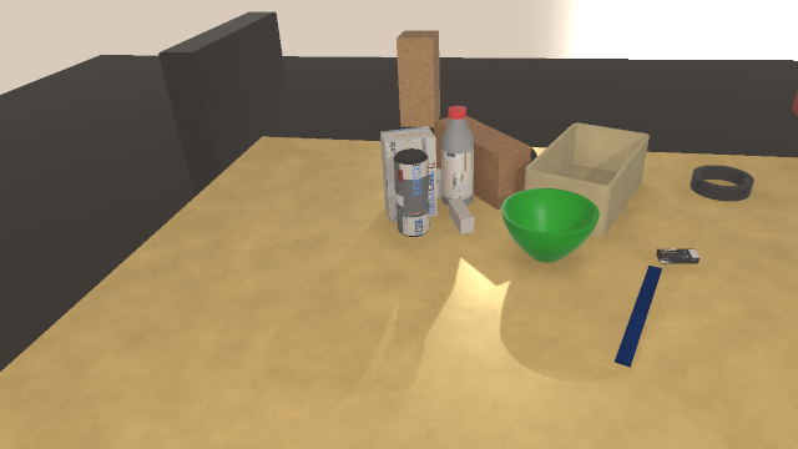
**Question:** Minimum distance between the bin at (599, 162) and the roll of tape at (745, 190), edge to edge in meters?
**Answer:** 0.081 meters

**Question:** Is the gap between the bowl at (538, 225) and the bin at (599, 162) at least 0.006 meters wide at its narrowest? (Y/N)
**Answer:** Y

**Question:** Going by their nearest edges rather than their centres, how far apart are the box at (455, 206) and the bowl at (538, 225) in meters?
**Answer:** 0.064 meters

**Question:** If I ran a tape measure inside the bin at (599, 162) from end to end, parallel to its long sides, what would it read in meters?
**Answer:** 0.227 meters

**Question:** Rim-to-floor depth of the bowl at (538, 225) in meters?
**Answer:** 0.072 meters

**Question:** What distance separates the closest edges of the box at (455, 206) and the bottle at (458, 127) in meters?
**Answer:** 0.018 meters

